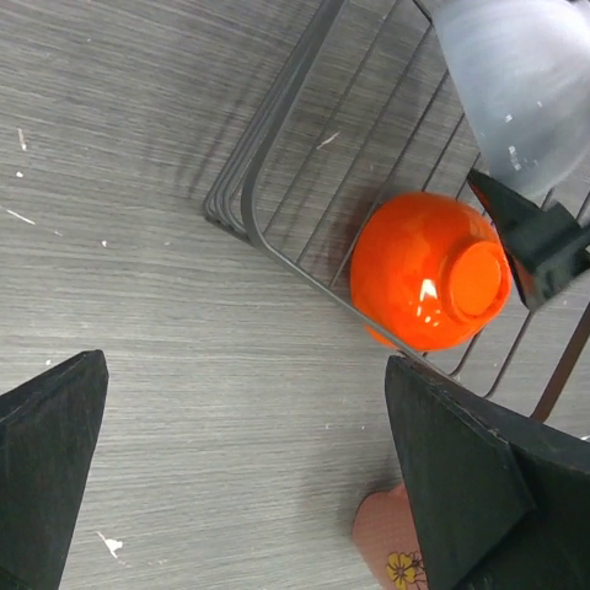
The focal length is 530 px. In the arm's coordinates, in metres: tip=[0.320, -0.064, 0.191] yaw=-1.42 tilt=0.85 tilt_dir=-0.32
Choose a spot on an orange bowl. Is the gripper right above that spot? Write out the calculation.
Orange bowl: pixel (428, 261)
Where the gripper would land: (106, 292)
Offset right in the image ≈ 0.175 m
Offset up in the image ≈ 0.017 m
Image right, in the arm's axes = (cos(yaw), sin(yaw)) = (cos(-1.42), sin(-1.42)) = (0.150, -0.989)
Image up, in the arm's axes = (-sin(yaw), cos(yaw)) = (0.989, 0.150)
Move = offset right * image right + offset up * image up = 0.175 * (0.150, -0.989) + 0.017 * (0.989, 0.150) = (0.043, -0.171) m
New position = tip + move = (0.320, -0.064) + (0.043, -0.171) = (0.363, -0.235) m
Distance to move = sqrt(0.043^2 + (-0.171)^2) = 0.176 m
Lined up (within 0.02 m)? 0.176 >= 0.02, so no
